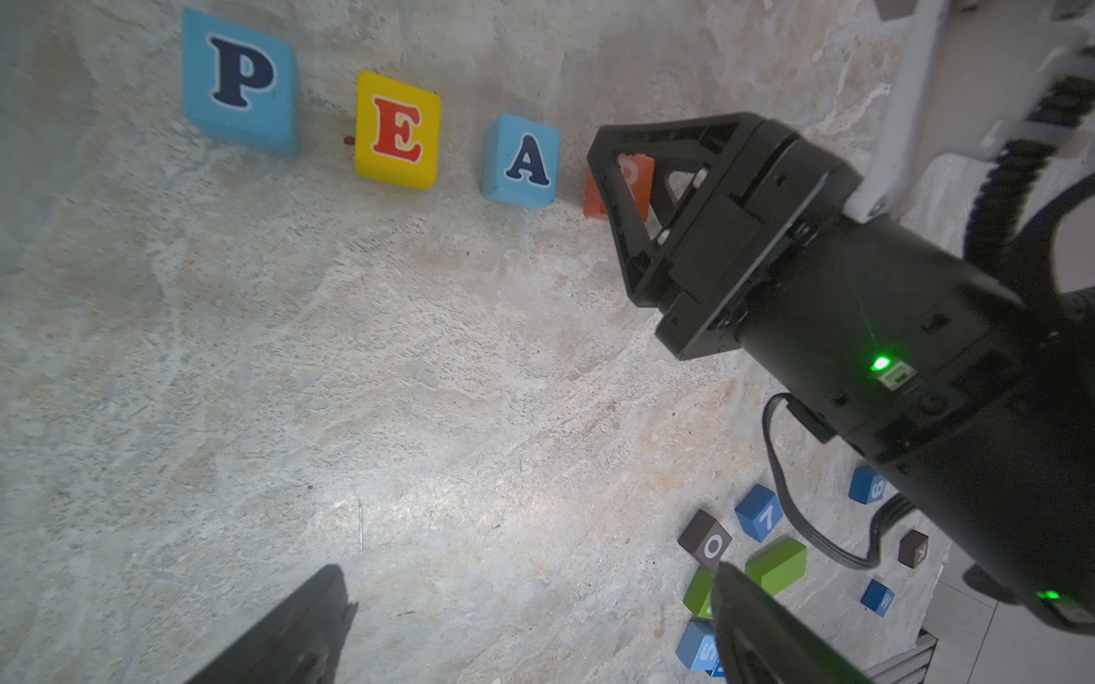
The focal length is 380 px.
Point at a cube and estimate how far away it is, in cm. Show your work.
Pixel: (397, 146)
Endpoints: (356, 128), (439, 132)
Apparent size = √((439 − 356)² + (132 − 128)²) = 83 px
Physical size ≈ 2.9 cm
Distance from the camera = focal length × physical size / apparent size = 380 × 2.9 / 83 = 13.3 cm
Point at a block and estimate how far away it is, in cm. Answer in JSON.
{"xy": [237, 65], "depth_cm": 11.8}
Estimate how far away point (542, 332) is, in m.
0.199
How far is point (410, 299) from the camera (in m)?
0.168
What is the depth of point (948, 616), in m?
0.570
